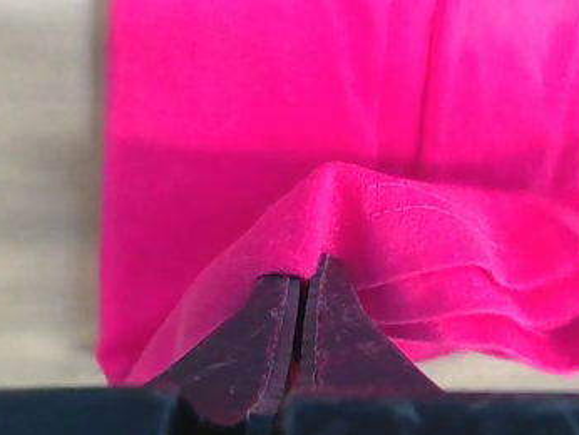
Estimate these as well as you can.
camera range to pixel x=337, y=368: 3.3 in
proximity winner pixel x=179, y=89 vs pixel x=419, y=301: pixel x=419, y=301
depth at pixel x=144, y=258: 8.8 in
